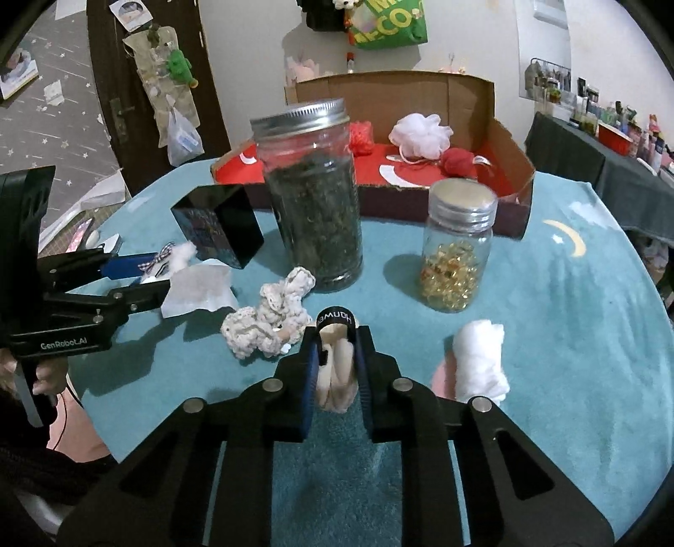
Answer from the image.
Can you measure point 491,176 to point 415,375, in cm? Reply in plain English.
Between point 491,176 and point 415,375, the distance is 27.8 centimeters.
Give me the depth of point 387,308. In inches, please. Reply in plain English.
The z-distance from the camera to point 387,308 is 6.8 inches.
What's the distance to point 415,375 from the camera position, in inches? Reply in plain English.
Along the camera's viewing axis, point 415,375 is 5.3 inches out.
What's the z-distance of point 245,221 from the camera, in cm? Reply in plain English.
In this image, the depth of point 245,221 is roughly 21.6 centimeters.
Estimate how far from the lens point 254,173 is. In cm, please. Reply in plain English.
Measured from the camera, point 254,173 is 34.3 centimeters away.
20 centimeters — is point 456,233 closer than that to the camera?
yes
